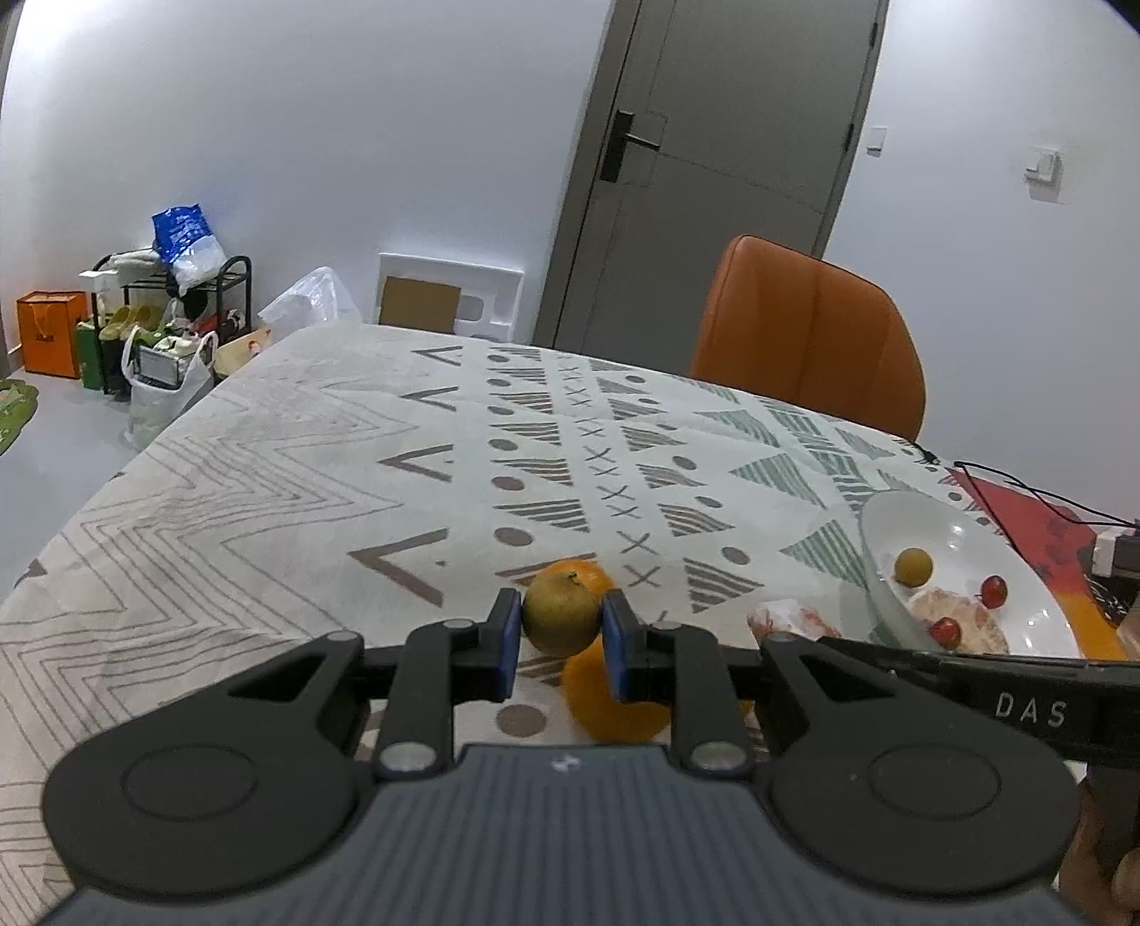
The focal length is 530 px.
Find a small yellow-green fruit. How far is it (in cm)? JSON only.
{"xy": [560, 609], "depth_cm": 13.9}
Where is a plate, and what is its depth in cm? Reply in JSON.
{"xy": [967, 551], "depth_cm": 31.6}
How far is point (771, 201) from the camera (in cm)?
145.5
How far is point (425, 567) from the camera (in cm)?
22.5
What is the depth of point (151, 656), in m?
0.15
